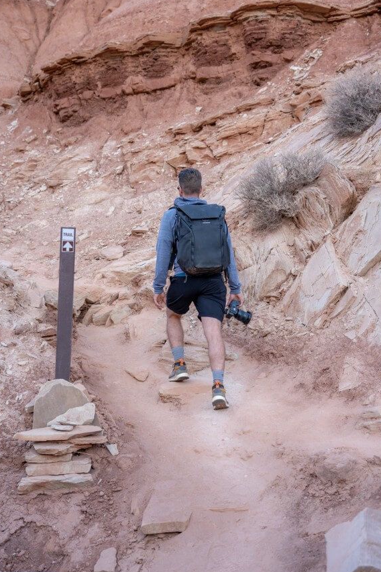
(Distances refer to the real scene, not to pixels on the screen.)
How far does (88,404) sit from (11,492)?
0.75 meters

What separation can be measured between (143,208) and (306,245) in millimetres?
6034

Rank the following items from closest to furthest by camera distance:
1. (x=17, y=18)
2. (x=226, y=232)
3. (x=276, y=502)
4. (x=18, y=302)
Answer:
(x=276, y=502)
(x=226, y=232)
(x=18, y=302)
(x=17, y=18)

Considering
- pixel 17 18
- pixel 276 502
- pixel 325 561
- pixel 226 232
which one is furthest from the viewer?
pixel 17 18

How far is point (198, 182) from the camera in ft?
14.6

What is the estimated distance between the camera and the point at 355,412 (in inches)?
145

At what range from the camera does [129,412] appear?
425cm

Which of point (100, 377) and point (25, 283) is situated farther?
point (25, 283)

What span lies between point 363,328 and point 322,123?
18.3ft

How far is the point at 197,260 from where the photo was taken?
4137 millimetres

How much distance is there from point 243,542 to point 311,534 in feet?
1.17

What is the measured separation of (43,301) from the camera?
5578 millimetres

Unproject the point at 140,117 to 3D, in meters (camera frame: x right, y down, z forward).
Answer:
(-1.35, -4.55, 14.03)

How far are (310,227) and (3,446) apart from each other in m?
3.93

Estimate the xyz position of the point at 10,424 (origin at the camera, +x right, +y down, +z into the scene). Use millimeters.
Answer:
(-1278, 980, 3686)

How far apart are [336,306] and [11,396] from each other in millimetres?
2931

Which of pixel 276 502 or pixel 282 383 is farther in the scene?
pixel 282 383

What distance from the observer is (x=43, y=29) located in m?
20.5

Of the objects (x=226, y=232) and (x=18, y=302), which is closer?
(x=226, y=232)

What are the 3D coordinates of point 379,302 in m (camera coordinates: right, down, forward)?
(1.64, 0.14, 4.49)

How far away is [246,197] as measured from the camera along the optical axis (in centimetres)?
657

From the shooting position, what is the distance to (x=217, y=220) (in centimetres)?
425

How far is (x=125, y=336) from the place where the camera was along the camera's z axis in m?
6.17
